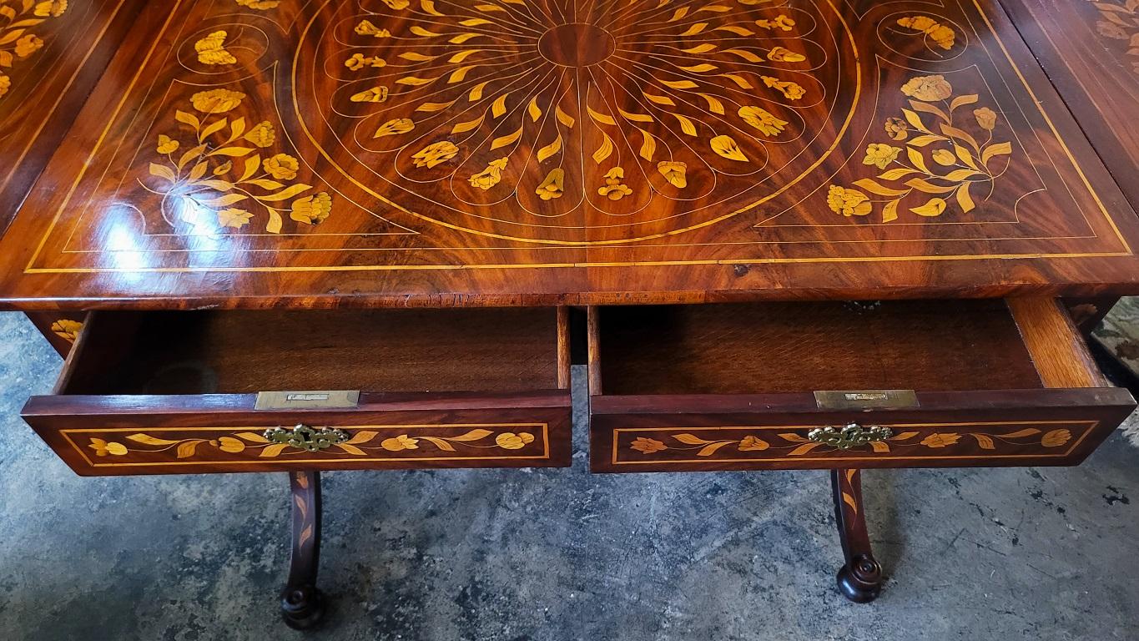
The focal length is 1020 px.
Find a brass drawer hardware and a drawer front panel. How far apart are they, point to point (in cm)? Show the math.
Brass drawer hardware: at (308, 400), depth ≈ 74.3 cm
Drawer front panel: at (312, 441), depth ≈ 77.1 cm
Difference in the image plane ≈ 3.4 cm
Depth difference = 77.1 - 74.3 = 2.8 cm
Straight-line distance = √(difference in the image plane² + depth difference²) = √(3.4² + 2.8²) = 4.4 cm
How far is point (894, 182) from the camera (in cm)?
81.4
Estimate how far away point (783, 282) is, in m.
0.748
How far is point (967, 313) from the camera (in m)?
0.910
